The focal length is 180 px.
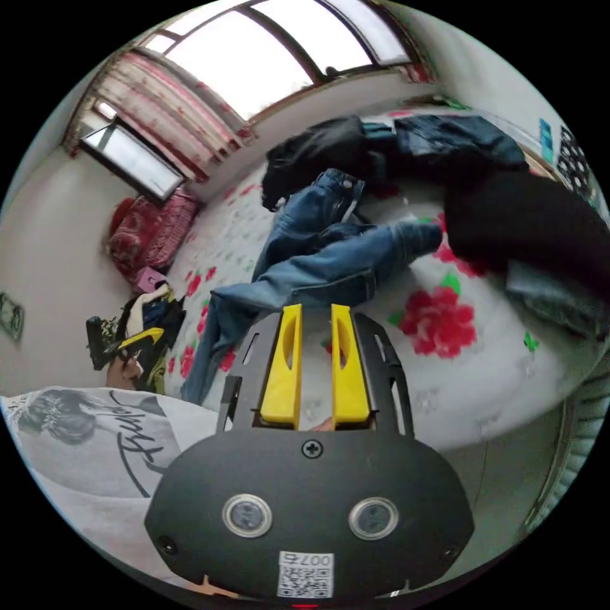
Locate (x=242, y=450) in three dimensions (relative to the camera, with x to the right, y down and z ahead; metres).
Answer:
(-0.020, 0.043, 0.044)

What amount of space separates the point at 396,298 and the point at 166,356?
0.932 meters

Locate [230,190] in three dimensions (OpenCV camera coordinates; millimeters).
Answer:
(-662, -1051, 1256)

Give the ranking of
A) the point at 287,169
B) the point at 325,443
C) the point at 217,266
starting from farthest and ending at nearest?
1. the point at 217,266
2. the point at 287,169
3. the point at 325,443

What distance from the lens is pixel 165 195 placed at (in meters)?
1.174

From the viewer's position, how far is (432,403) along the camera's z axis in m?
0.198

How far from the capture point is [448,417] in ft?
0.580

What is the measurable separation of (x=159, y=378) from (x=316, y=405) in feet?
2.457

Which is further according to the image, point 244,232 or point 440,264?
point 244,232

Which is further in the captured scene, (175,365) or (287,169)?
(175,365)

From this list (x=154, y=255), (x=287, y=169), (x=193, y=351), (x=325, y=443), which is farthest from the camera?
(x=154, y=255)

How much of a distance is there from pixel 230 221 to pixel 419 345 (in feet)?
3.451

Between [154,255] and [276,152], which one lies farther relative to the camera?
[154,255]

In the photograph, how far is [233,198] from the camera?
1090mm

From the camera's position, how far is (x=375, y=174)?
34.1cm

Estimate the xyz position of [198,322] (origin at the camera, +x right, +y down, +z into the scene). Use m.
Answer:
(-0.411, 0.037, 0.607)

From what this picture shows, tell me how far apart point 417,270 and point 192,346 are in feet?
2.344

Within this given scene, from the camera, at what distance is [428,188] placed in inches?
13.32

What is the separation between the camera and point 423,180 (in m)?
0.354

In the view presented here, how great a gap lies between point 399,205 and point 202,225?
4.809 feet

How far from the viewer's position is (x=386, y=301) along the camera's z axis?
0.979 feet

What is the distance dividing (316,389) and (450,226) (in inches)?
15.97

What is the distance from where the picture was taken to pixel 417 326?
0.836ft
